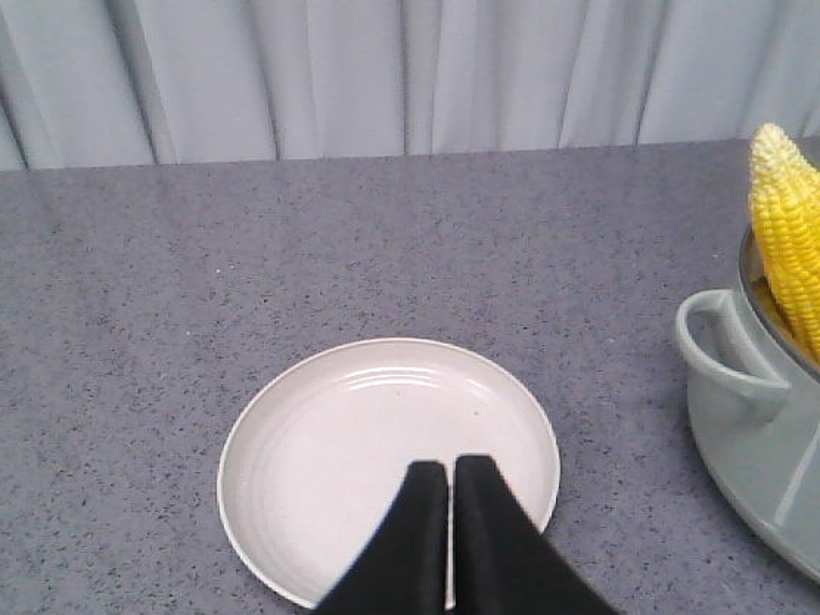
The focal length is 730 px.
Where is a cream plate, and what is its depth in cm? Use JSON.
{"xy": [322, 446], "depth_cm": 46.1}
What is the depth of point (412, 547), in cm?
8.8
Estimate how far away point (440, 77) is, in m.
0.705
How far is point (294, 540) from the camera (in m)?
0.413
